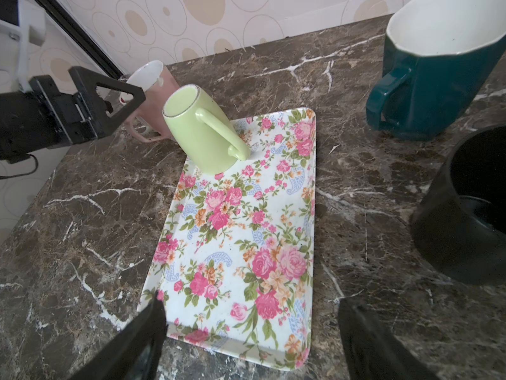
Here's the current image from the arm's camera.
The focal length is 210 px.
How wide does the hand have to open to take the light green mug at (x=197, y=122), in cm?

To fit around the light green mug at (x=197, y=122), the fingers should spread 7.3 centimeters.

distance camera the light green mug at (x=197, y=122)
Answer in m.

The depth of the light green mug at (x=197, y=122) is 0.265 meters.

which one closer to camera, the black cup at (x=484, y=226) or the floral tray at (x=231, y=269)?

Of the two, the black cup at (x=484, y=226) and the floral tray at (x=231, y=269), the one nearest the camera is the black cup.

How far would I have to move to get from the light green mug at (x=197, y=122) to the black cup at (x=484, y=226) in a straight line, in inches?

The segment joining the light green mug at (x=197, y=122) and the black cup at (x=484, y=226) has a length of 10.4 inches.

